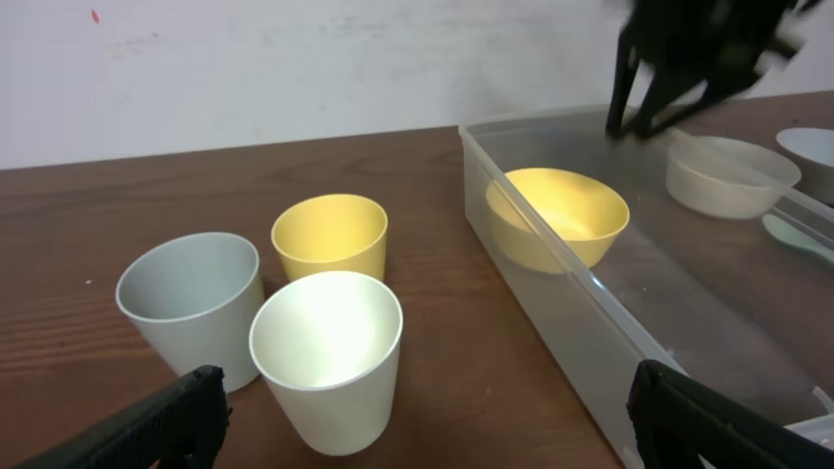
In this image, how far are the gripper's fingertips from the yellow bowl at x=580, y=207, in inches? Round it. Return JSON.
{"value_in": 13}
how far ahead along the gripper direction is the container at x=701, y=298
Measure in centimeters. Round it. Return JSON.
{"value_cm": 21}
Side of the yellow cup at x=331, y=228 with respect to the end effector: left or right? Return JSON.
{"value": "left"}
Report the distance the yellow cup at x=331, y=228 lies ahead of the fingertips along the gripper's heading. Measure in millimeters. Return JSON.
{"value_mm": 215}
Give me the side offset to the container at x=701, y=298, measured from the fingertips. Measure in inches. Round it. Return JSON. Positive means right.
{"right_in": 9}
